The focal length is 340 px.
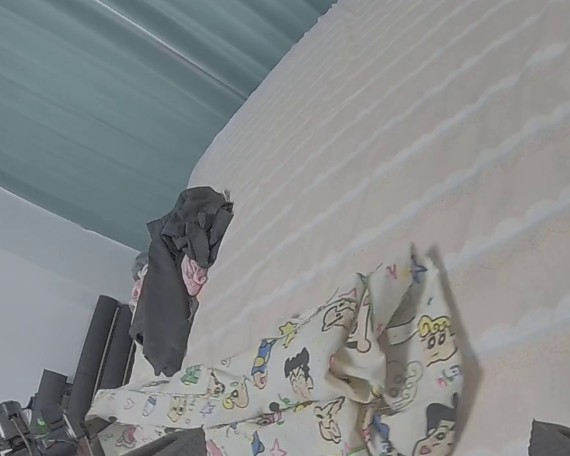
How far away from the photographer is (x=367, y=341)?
0.247 meters

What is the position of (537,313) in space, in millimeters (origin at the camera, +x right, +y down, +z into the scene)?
(159, 53, 176)

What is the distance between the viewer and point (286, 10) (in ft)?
4.754

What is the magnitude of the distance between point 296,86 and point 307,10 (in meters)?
0.794

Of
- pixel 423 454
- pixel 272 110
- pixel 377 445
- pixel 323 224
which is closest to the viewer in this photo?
pixel 423 454

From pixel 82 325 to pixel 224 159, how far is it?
1.917m

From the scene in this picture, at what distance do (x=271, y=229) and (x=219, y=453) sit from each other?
0.348 metres

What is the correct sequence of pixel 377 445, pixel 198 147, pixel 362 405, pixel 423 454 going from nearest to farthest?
pixel 423 454
pixel 377 445
pixel 362 405
pixel 198 147

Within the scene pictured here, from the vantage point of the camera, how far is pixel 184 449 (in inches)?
3.33

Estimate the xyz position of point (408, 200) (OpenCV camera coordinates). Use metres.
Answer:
(0.123, -0.029, 0.332)

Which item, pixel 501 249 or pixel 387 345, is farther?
pixel 387 345

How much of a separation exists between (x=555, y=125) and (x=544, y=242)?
0.350ft

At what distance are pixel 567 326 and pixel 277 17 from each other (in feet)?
5.524

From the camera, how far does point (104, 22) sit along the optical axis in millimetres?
1510

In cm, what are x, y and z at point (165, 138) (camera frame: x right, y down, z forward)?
(-70.6, -52.4, 201.0)

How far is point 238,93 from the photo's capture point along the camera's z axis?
5.816ft

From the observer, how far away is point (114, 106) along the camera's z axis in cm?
185.7

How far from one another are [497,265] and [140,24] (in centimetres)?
186.0

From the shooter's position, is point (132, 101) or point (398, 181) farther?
point (132, 101)

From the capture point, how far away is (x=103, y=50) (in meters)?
1.614

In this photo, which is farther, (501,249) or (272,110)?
(272,110)

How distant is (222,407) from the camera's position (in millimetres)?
376

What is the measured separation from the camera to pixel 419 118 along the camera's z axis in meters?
0.380
